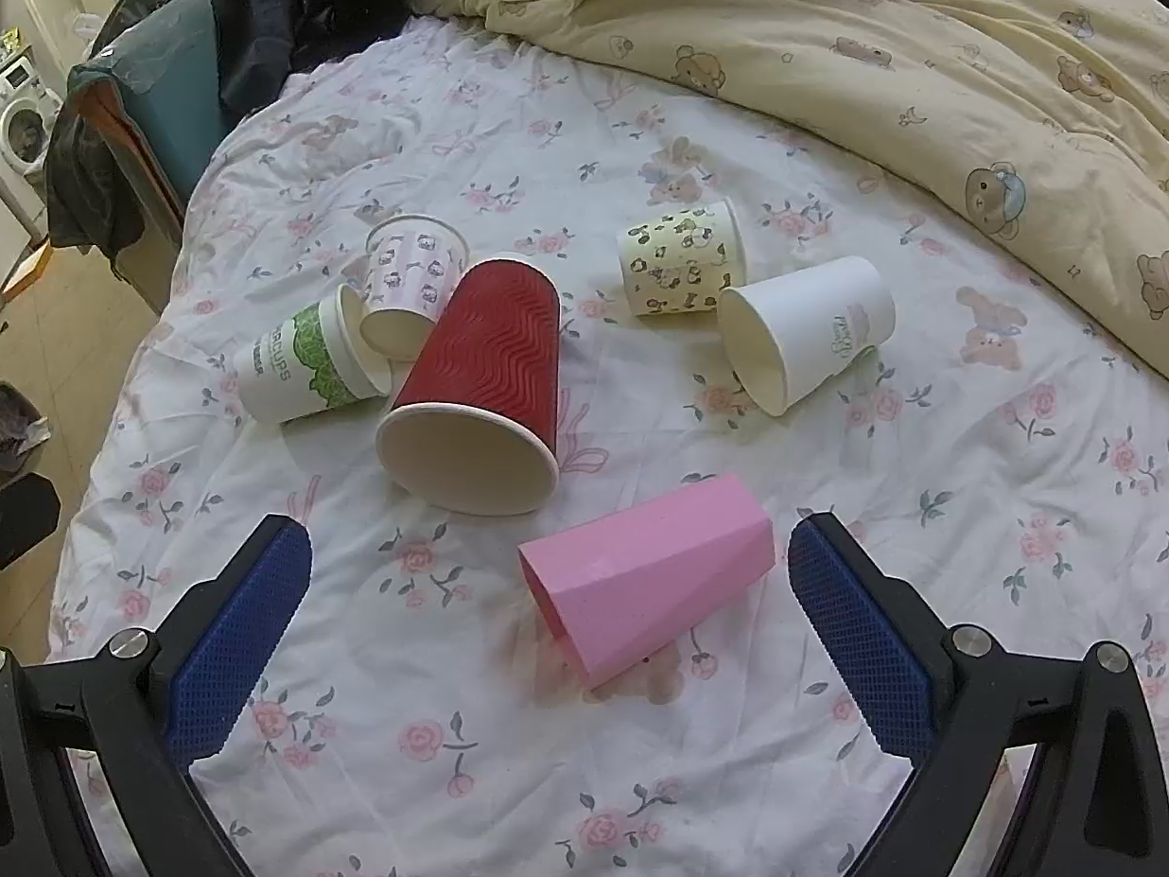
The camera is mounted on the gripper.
To place the white cup at (805, 330) at the small patterned cup at (408, 284), the robot would have to move it horizontally to the left in the image.
To place the red cup at (472, 381) at the pink cup at (649, 581), the robot would have to move it horizontally to the right in the image.
In camera directions, the pink cup at (649, 581) must be moved to the leopard-print cup at (682, 258) by 0.037 metres right, 0.137 metres up and 0.113 metres forward.
the small patterned cup at (408, 284) is the destination; in depth from the camera, the pink cup at (649, 581) goes farther
In this photo, the way the green-banded cup at (308, 353) must go, left or right, to reach the leopard-print cup at (682, 258) is right.
In image terms, the vertical direction the green-banded cup at (308, 353) must move to reach the pink cup at (649, 581) is down.
